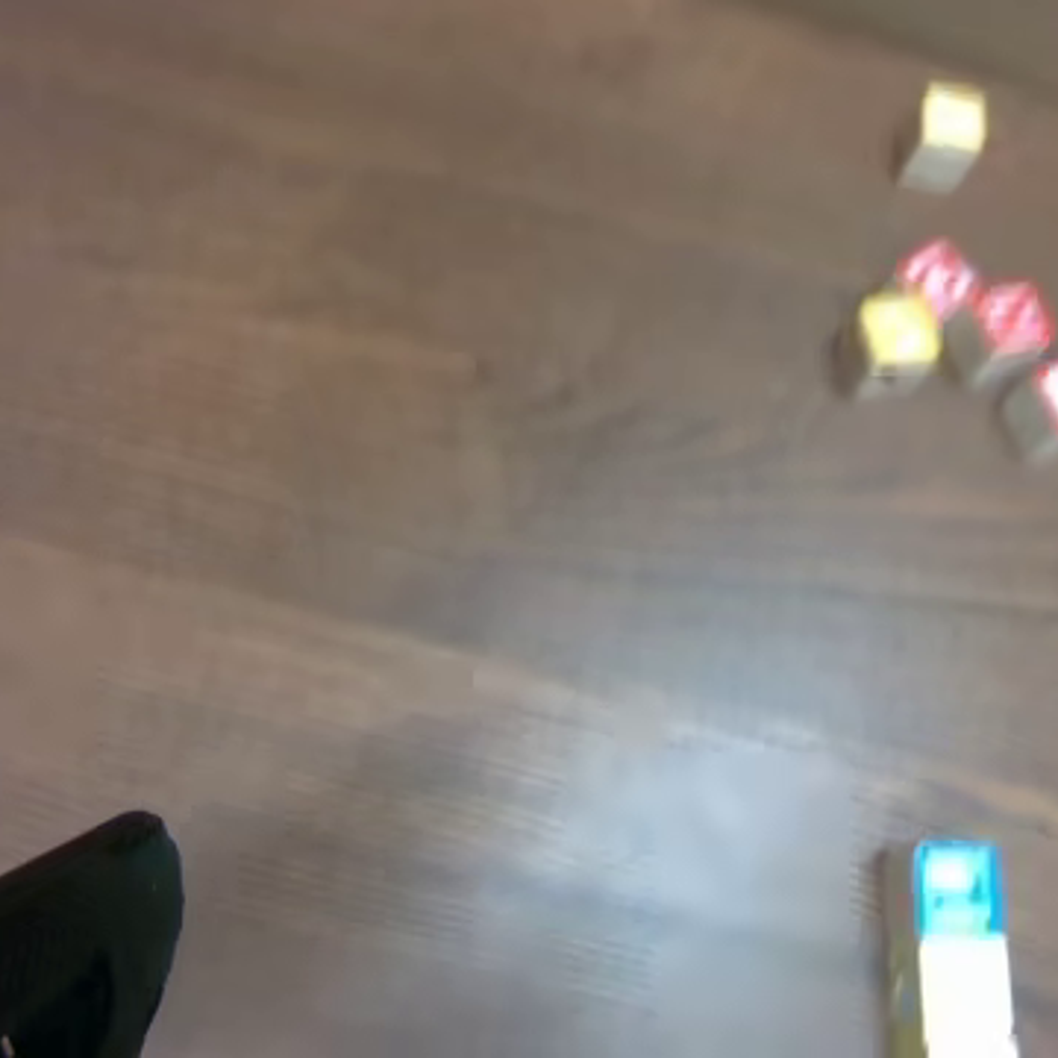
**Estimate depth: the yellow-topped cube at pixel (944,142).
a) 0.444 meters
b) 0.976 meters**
a)

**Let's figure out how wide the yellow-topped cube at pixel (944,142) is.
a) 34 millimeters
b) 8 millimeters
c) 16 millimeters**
a)

